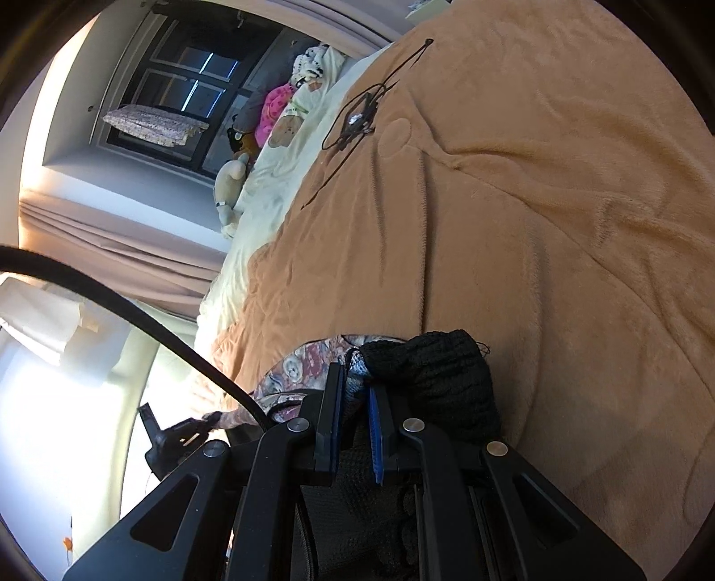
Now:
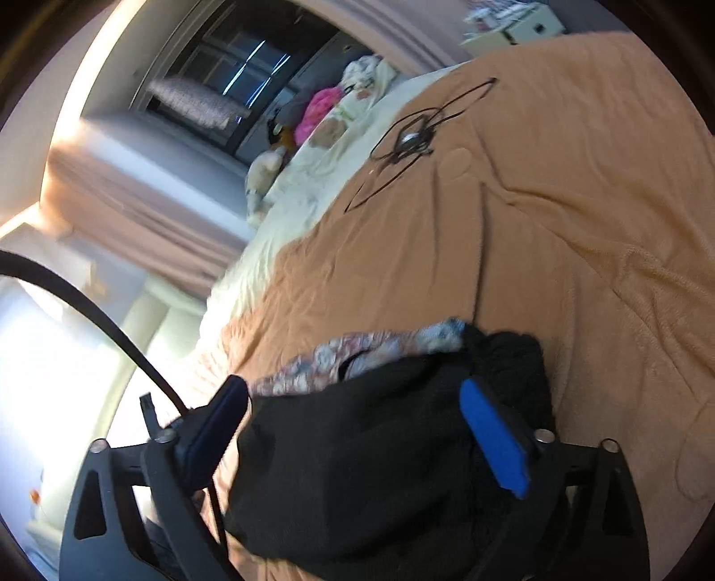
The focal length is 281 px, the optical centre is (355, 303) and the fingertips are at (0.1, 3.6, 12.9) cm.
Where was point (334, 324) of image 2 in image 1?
[299, 330]
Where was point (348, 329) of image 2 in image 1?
[310, 334]
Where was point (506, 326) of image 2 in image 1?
[459, 314]
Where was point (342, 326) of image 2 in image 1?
[305, 332]
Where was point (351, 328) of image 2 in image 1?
[312, 333]
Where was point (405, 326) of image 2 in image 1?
[359, 326]
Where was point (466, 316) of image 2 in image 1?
[415, 306]
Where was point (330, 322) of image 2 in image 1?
[295, 328]
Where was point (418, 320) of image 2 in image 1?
[372, 317]
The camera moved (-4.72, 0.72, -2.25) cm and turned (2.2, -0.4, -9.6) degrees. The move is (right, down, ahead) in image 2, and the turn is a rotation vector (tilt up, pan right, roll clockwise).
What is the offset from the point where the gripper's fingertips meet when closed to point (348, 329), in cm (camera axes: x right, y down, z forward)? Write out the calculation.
In image 1: (310, 334)
Lens distortion: small
Without the rotation = (310, 334) rotated by (-2.2, 0.4, 9.6) degrees = (306, 337)
Disparity in x = 306 - 348 = -42 px
Pixels from centre = 306 - 355 = -49 px
Depth = (focal length * move right - pixels from centre * move ahead) / disparity = (281 * (-4.72) - (-49) * (-2.25)) / (-42) = (-1326.32 - 110.25) / (-42) = -1436.57 / (-42) = 34.2 cm
Right of the camera = (x - centre x) * depth / focal length = (348 - 355) * 34.2 / 281 = -0.9 cm
Down from the camera = (y - centre y) * depth / focal length = (329 - 303) * 34.2 / 281 = 3.2 cm
Offset = (right, down, depth) - fingertips = (-0.9, 3.2, 34.2) - (0.1, 3.6, 12.9) = (-1.0, -0.4, 21.3) cm
If I closed now, would that point be between the fingertips? no
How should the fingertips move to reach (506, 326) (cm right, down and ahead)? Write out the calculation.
In image 1: (459, 314)
Lens distortion: too large to triangulate
Depth by eye ~ 17.3 cm
Right of the camera ~ 10.5 cm
Down from the camera ~ 1.6 cm
Offset = (right, down, depth) - fingertips = (10.5, 1.6, 17.3) - (0.1, 3.6, 12.9) = (10.4, -2.0, 4.4) cm
If I closed now, would that point be between the fingertips? no
